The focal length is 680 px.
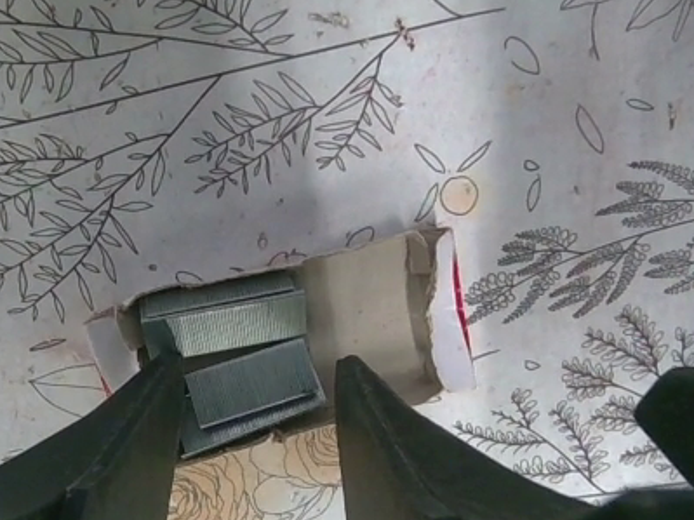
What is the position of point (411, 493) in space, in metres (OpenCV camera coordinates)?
(0.007, 0.027, 0.077)

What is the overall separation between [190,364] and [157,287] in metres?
0.02

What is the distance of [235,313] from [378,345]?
1.43 inches

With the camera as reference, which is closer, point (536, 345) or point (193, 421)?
point (193, 421)

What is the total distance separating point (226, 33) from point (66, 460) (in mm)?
92

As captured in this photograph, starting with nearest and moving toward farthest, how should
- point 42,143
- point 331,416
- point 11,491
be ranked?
point 11,491, point 42,143, point 331,416

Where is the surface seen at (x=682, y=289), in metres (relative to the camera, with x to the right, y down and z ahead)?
(0.086, 0.008, 0.183)

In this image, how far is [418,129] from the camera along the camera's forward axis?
0.508ft

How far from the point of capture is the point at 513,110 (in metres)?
0.16

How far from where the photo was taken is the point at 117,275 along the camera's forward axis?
5.64 inches

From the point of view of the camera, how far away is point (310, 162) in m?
0.15

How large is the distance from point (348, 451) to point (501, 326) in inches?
2.38

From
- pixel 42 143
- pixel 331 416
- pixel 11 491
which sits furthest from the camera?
pixel 331 416

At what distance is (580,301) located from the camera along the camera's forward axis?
0.576 feet

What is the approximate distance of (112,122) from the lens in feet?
0.45

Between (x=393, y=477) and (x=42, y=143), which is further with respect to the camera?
(x=42, y=143)

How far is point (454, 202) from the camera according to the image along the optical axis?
16.1cm

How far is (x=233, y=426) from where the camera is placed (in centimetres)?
14.9

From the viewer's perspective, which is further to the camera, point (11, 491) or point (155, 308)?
point (155, 308)

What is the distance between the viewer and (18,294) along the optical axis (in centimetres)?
13.8

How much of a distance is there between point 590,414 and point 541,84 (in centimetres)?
8.6

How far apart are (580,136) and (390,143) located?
4.6cm

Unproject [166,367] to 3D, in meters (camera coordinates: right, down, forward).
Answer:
(-0.036, 0.022, 0.133)
